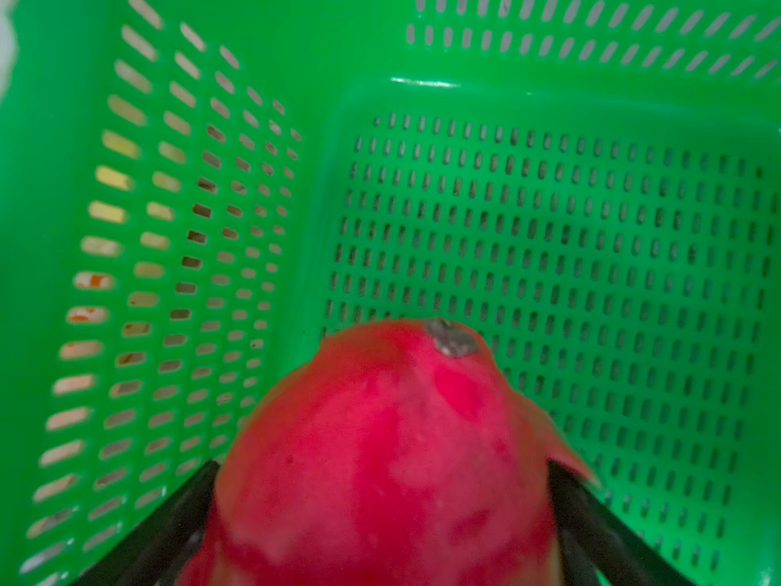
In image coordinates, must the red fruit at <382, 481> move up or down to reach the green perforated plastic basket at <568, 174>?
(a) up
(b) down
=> (a) up
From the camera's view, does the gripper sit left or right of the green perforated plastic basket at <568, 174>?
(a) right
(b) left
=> (b) left
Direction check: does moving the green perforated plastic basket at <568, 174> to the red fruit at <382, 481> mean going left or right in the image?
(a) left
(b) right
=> (a) left
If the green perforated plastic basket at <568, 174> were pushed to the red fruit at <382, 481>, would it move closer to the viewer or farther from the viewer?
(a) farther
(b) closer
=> (b) closer
